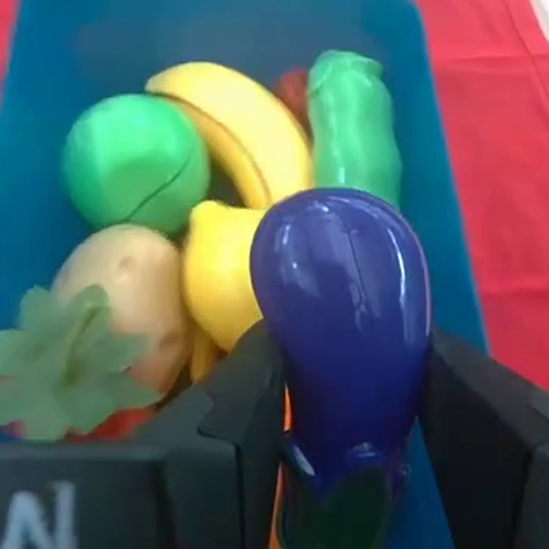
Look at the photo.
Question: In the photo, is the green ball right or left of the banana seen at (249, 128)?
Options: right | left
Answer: left

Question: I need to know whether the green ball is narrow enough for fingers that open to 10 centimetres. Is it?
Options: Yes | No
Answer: Yes

